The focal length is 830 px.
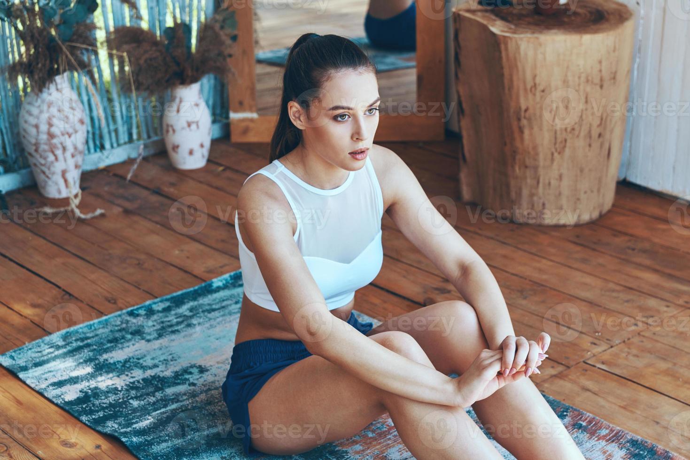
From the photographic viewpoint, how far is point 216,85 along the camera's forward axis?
3.92 m

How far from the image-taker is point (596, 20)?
9.36 ft

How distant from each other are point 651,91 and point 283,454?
213 cm

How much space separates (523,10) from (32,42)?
179cm

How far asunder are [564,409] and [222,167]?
6.88 feet

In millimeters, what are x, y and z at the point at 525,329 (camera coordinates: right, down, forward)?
(499, 276, 2303)

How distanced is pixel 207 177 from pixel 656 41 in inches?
72.8

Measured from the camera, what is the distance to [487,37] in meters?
2.81

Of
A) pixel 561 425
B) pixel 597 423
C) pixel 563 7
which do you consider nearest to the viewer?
pixel 561 425

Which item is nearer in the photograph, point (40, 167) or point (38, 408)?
point (38, 408)

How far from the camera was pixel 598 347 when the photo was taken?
7.27 ft

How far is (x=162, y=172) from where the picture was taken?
358 centimetres

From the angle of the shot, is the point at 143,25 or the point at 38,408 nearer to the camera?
the point at 38,408

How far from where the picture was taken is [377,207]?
1.75m

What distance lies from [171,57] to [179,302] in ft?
4.46

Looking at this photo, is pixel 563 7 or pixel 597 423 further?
pixel 563 7

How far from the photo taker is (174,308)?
8.07ft

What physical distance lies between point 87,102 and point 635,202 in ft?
7.42

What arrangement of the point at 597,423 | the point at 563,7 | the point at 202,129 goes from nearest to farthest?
the point at 597,423
the point at 563,7
the point at 202,129

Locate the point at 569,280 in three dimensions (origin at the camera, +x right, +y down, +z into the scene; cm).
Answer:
(70, 16, 260)

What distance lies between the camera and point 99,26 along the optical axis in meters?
3.44

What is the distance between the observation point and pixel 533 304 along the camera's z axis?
8.03 feet

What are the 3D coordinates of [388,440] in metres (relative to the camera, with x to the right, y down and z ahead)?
(0.10, 0.46, 1.83)
